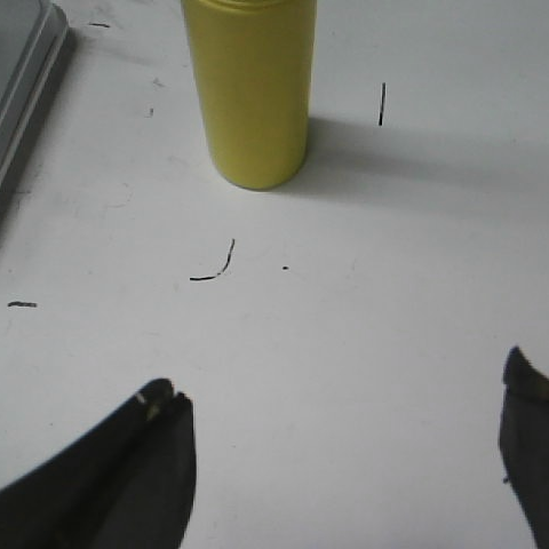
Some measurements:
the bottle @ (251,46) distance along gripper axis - 0.174 m.
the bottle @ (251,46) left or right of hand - Left.
